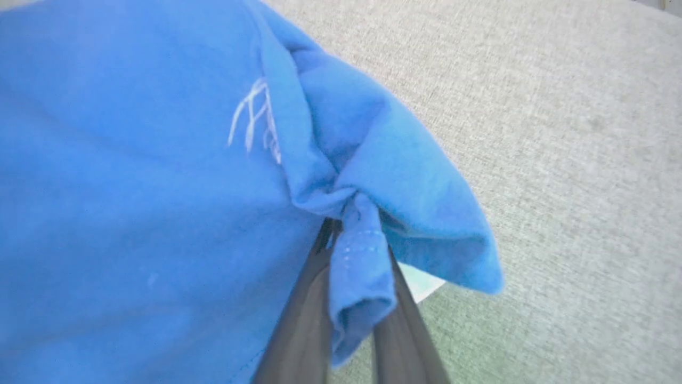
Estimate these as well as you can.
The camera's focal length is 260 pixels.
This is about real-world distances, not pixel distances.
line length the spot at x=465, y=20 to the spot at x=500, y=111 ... 2.4 inches.
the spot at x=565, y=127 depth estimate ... 4.7 inches.
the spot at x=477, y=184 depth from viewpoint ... 4.5 inches.
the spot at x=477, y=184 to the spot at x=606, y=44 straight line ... 4.5 inches.
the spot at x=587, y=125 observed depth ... 4.7 inches.
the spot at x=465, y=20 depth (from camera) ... 5.7 inches.
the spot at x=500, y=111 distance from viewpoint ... 4.9 inches.
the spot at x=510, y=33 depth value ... 5.5 inches.
